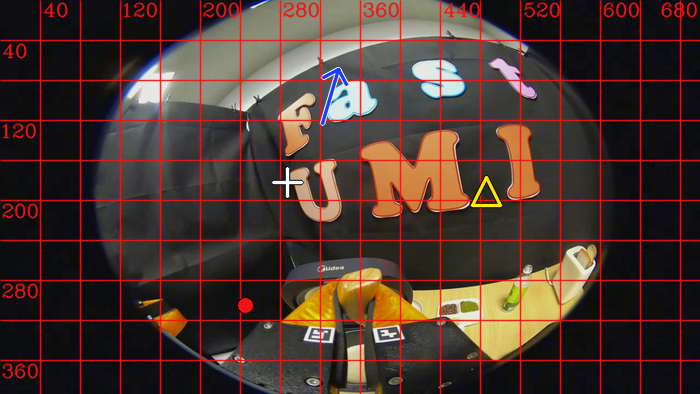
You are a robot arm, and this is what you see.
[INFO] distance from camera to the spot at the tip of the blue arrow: 66.3 cm
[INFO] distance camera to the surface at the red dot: 63.6 cm
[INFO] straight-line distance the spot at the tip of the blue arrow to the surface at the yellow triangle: 93.2 cm
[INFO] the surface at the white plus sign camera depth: 95.4 cm
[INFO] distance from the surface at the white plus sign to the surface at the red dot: 83.3 cm
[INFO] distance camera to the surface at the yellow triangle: 49.5 cm
